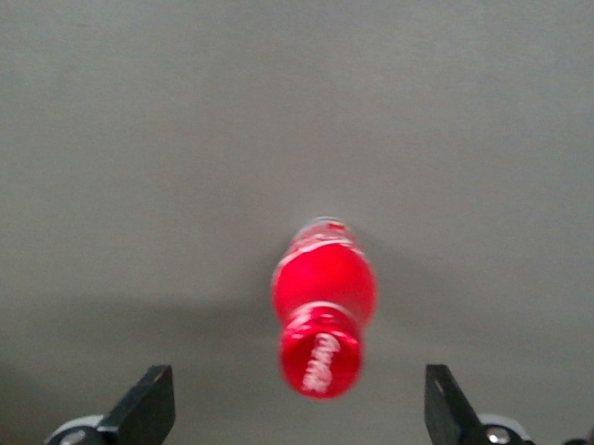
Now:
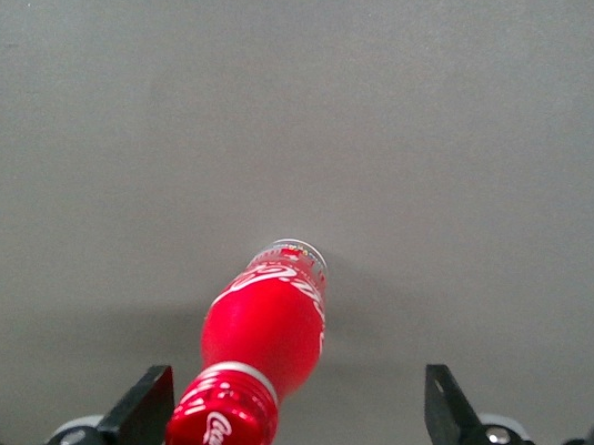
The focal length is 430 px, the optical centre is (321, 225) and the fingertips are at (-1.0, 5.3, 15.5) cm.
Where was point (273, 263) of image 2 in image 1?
[327, 233]
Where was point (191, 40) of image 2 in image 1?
[250, 29]
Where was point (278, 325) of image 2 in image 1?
[347, 279]
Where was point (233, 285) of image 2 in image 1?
[300, 249]
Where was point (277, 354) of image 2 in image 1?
[354, 299]
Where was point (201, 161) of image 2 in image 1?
[252, 141]
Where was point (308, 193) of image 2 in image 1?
[349, 176]
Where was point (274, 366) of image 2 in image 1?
[354, 306]
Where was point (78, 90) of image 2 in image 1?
[141, 70]
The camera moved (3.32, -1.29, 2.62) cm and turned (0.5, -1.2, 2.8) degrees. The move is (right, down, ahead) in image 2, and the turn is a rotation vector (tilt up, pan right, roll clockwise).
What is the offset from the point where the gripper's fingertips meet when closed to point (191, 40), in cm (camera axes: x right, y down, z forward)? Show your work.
In image 1: (250, 29)
Lens distortion: small
Corrected for the turn = (250, 29) rotated by (-0.5, 1.2, -2.8) degrees = (250, 38)
Parallax in x = 250 - 191 = 59 px
Pixels from centre = 250 - 321 = -71 px
Depth = (focal length * move right - pixels from centre * move ahead) / parallax = (430 * 3.32 - (-71) * 2.62) / 59 = (1427.6 - (-186.02)) / 59 = 1613.62 / 59 = 27.3 cm
Right of the camera ≈ -8.3 cm
Down from the camera ≈ -11.9 cm
From the fingertips = (right, down, depth) - fingertips = (-8.3, -11.9, 27.3) - (-1.0, 5.3, 15.5) = (-7.3, -17.2, 11.8) cm
Between the fingers? no
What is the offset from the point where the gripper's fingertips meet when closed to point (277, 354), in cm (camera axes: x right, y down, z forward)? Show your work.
In image 1: (354, 299)
Lens distortion: small
Corrected for the turn = (354, 299) rotated by (-0.5, 1.2, -2.8) degrees = (367, 301)
Parallax in x = 367 - 277 = 90 px
Pixels from centre = 367 - 321 = 46 px
Depth = (focal length * move right - pixels from centre * move ahead) / parallax = (430 * 3.32 - 46 * 2.62) / 90 = (1427.6 - 120.52) / 90 = 1307.08 / 90 = 14.5 cm
Right of the camera = (x - centre x) * depth / focal length = (277 - 321) * 14.5 / 430 = -1.5 cm
Down from the camera = (y - centre y) * depth / focal length = (354 - 225) * 14.5 / 430 = 4.3 cm
From the fingertips = (right, down, depth) - fingertips = (-1.5, 4.3, 14.5) - (-1.0, 5.3, 15.5) = (-0.5, -1.0, -1.0) cm
Between the fingers? maybe
